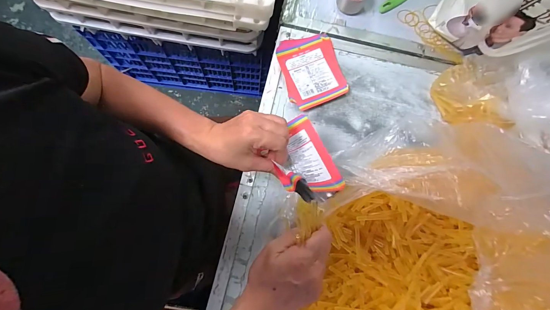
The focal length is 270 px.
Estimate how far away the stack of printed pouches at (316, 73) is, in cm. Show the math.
Opposite edges: (289, 39), (315, 107)
True size ≈ 15.4 cm
Apparent size = √((315 − 289)² + (107 − 39)²) = 73 px
Distance from the camera = focal length × true size / apparent size = 270 × 15.4 / 73 = 57.0 cm
